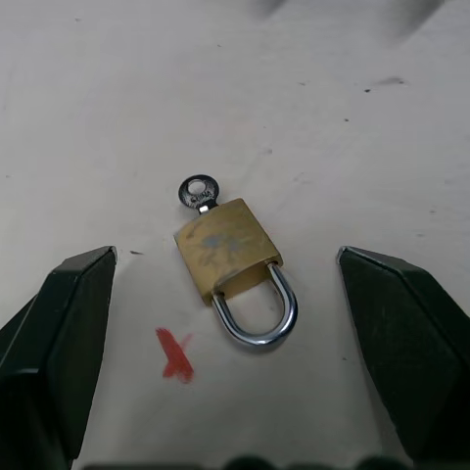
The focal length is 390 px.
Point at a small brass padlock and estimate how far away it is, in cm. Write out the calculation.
Position in the image: (229, 255)
Opposite edges: (194, 279), (271, 241)
Span in pixels = sqrt((271 - 194)^2 + (279 - 241)^2) = 86 px
Actual span: about 2.4 cm
Distance from the camera = focal length * actual span / span in pixels = 390 * 2.4 / 86 = 10.9 cm
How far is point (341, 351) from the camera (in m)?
0.098
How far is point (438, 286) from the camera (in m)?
0.071
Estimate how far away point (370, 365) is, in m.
0.086
